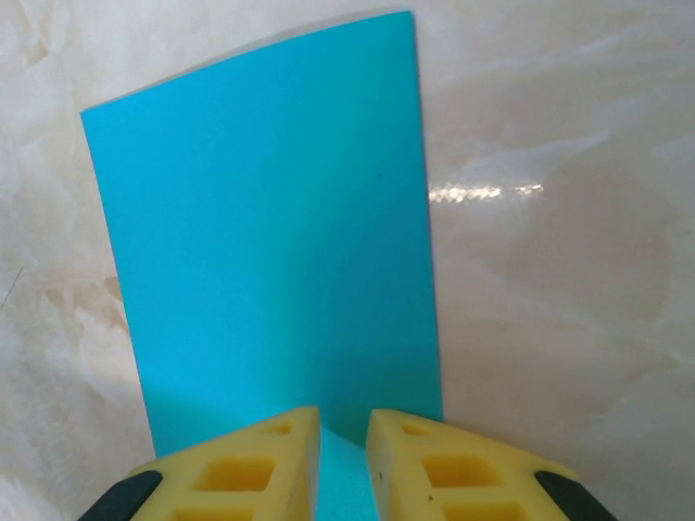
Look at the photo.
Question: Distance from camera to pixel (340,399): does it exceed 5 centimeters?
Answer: Yes

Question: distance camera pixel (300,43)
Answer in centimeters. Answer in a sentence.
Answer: Seen from the camera, pixel (300,43) lies at a depth of 8 centimeters.

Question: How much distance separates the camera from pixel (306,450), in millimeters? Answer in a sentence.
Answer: Looking through the camera, pixel (306,450) is about 74 millimeters away.

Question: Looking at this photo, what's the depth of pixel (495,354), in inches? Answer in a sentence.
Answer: The z-distance from the camera to pixel (495,354) is 3 inches.

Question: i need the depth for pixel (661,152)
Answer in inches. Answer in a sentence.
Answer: In camera coordinates, pixel (661,152) has a depth of 2 inches.

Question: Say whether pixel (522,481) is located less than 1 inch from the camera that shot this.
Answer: No

